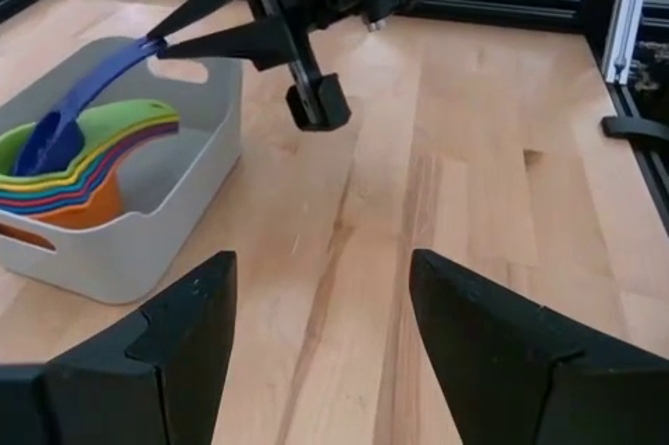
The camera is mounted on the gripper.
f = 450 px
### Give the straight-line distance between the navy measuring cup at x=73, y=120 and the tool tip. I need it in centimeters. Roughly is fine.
23 cm, roughly.

